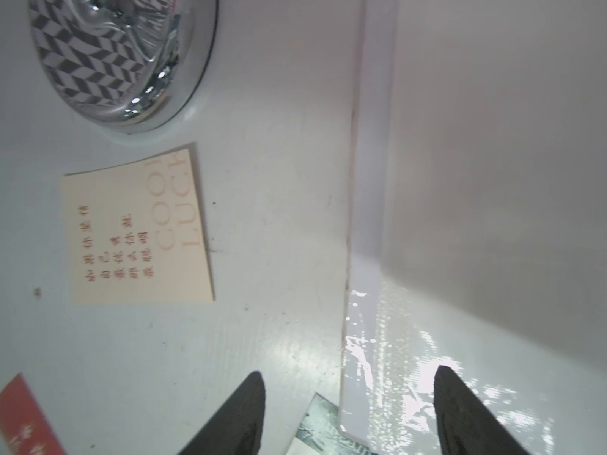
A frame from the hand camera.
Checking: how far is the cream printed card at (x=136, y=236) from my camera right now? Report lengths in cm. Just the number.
22.1
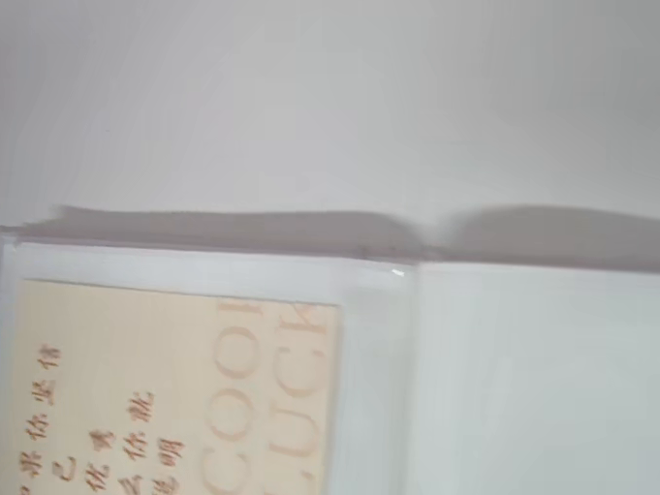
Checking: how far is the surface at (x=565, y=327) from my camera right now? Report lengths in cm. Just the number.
20.9
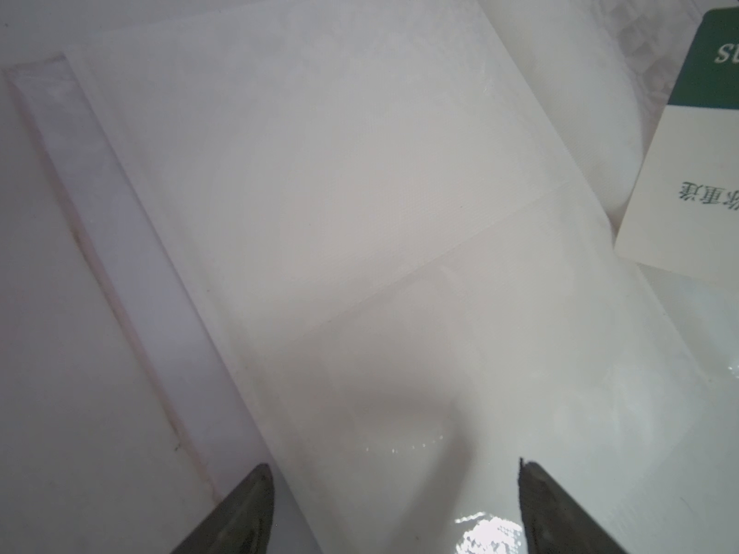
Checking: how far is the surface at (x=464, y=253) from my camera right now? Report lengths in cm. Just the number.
13.9
